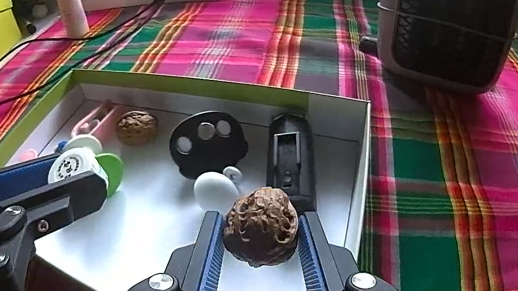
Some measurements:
Nudging the box @ (x=124, y=243) so it sits further from the image's vertical centre line means moving it which way, right or left?
Left.

Is the box @ (x=124, y=243)'s pixel x-coordinate less than half the image width?
Yes.

